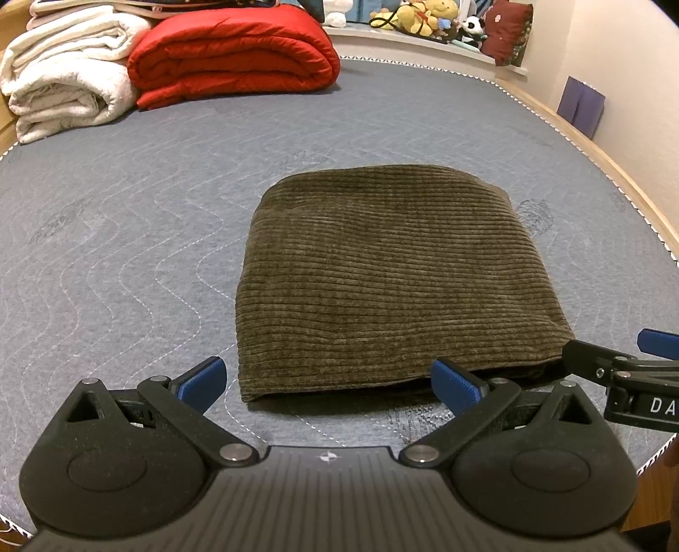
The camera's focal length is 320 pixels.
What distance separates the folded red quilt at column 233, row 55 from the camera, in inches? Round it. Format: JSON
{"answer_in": 24}
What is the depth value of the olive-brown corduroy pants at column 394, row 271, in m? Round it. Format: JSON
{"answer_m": 0.26}
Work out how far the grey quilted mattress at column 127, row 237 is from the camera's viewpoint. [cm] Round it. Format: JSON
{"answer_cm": 36}
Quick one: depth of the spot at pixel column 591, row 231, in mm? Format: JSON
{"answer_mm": 439}
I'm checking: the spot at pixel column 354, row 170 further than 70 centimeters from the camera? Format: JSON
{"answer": false}
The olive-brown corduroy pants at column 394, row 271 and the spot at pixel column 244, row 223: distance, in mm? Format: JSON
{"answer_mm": 214}
